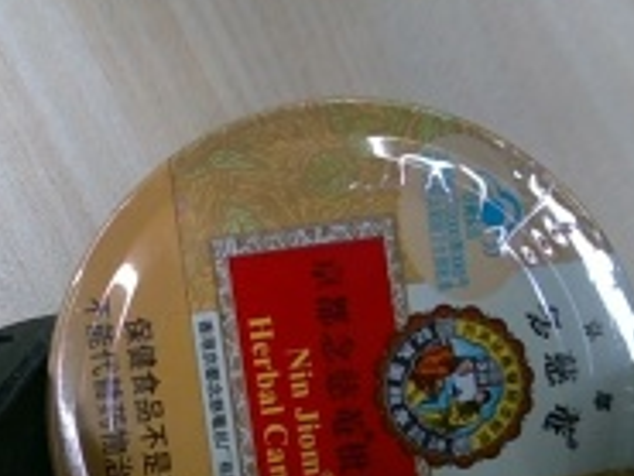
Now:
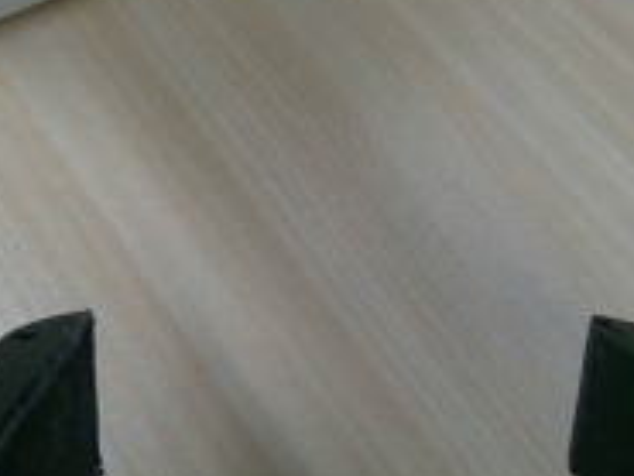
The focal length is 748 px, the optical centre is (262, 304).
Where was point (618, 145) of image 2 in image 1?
[633, 65]
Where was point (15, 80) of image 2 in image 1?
out of view
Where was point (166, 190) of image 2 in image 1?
[87, 31]
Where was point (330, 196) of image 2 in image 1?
[285, 72]
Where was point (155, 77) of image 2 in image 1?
out of view
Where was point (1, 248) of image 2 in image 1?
out of view
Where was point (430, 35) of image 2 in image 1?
out of view
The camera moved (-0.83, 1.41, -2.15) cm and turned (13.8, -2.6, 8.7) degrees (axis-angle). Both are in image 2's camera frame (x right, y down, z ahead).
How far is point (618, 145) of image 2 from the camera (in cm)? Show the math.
Match in image 1: (633, 65)
Lens distortion: small
With the camera's turn undone = (633, 65) rotated by (-13.8, 2.6, -8.7) degrees = (628, 196)
Parallax in y = 196 - 145 = 51 px
Pixels from centre = 196 - 304 = -108 px
Depth = (focal length * move down - pixels from centre * move ahead) / parallax = (748 * 1.41 - (-108) * (-2.15)) / 51 = (1054.68 - 232.2) / 51 = 822.48 / 51 = 16.1 cm
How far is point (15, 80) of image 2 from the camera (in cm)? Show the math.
Match in image 1: out of view, so can't triangulate
Estimated depth ~ 16.6 cm
